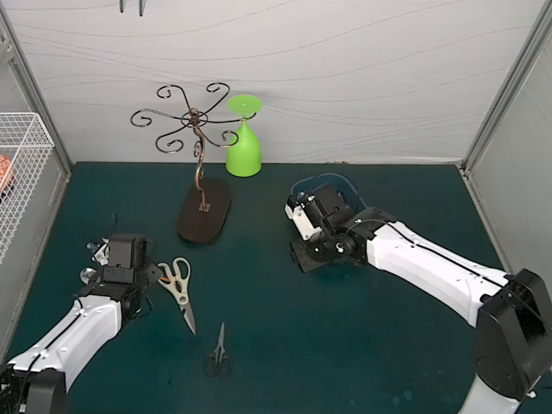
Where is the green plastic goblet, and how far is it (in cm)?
(244, 149), 94.5 cm
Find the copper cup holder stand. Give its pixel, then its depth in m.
(203, 216), 1.108 m
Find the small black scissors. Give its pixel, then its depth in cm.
(217, 362), 87.2 cm
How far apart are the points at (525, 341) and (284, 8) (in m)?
0.762
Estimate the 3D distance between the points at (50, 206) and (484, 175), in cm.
123.8
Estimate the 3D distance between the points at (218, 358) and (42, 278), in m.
0.468
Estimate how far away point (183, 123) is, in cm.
87.5
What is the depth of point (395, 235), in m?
0.592
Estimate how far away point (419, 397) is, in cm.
82.7
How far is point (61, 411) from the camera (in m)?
0.443
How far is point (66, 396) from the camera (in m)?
0.453
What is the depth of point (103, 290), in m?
0.644
